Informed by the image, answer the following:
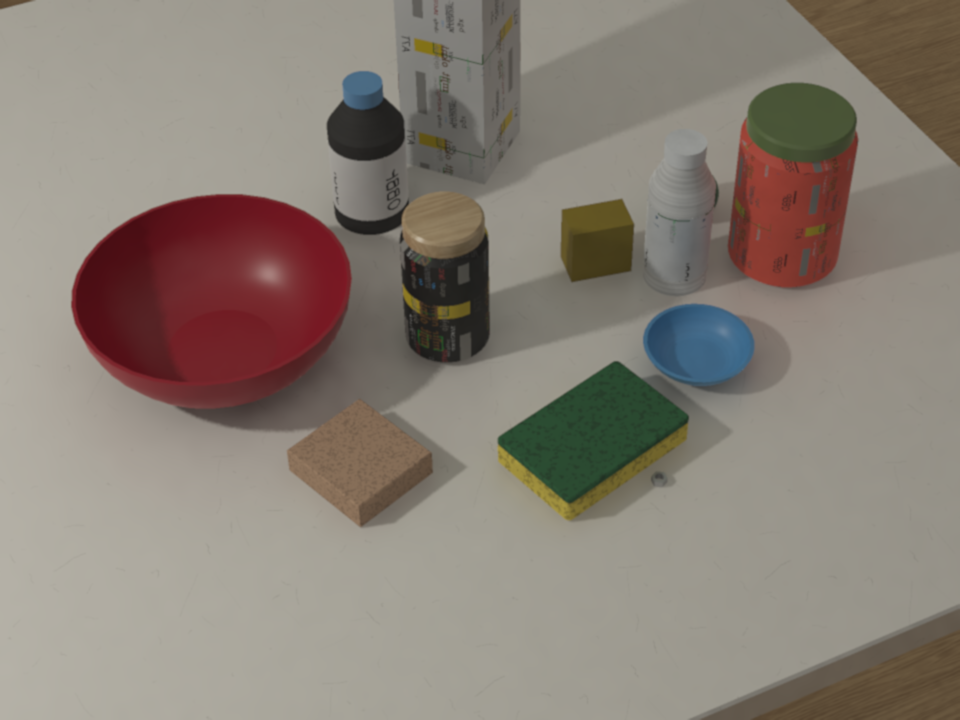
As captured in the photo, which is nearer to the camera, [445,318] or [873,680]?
[445,318]

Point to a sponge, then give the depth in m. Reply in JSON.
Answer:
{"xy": [592, 439], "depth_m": 1.208}

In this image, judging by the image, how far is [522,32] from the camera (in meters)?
1.58

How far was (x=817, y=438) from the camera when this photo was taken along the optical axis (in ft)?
4.07

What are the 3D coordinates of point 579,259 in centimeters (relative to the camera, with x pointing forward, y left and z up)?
(133.8, -7.5, 7.5)

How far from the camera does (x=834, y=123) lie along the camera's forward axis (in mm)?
1266

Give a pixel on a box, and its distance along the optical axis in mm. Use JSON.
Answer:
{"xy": [360, 462], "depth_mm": 1200}

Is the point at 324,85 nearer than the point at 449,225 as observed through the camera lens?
No

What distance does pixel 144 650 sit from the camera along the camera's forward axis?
1.12 meters

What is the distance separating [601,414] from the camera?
4.016 ft

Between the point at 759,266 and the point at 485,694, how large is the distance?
0.42 meters

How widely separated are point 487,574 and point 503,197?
37.6cm

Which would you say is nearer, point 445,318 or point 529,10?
point 445,318

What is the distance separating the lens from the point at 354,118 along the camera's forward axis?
1329 mm

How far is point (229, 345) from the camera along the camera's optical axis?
4.283ft

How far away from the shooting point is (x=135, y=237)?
1.32m

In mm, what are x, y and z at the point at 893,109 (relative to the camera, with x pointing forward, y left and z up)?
(1496, -346, 210)

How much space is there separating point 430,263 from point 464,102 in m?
0.21

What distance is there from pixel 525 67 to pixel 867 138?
298 mm
